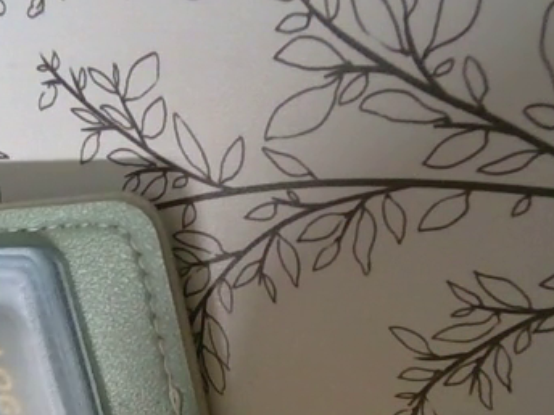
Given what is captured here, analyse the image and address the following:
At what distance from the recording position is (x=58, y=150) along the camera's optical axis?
0.264 feet

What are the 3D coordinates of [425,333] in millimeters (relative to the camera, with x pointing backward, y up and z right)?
(-70, -14, 16)

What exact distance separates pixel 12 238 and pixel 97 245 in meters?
0.01

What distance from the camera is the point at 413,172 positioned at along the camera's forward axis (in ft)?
0.22

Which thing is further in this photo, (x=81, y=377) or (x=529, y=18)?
(x=81, y=377)

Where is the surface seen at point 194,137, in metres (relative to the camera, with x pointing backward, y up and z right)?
(-0.073, 0.008, -0.010)

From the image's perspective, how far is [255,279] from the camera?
76mm

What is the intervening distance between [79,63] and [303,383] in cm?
4.8

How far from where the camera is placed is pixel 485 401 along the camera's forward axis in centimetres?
7.0

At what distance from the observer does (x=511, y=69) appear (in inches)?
2.37

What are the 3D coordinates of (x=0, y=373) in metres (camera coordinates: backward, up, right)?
(-0.086, -0.024, -0.040)

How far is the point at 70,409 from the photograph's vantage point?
0.265ft

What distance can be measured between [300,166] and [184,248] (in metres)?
0.02

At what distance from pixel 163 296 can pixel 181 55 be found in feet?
0.09

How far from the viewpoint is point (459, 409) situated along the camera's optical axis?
2.82 inches

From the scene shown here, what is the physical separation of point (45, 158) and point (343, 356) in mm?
46

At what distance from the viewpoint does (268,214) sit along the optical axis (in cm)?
7.3

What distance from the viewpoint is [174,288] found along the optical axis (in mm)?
78

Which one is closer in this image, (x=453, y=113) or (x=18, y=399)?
(x=453, y=113)
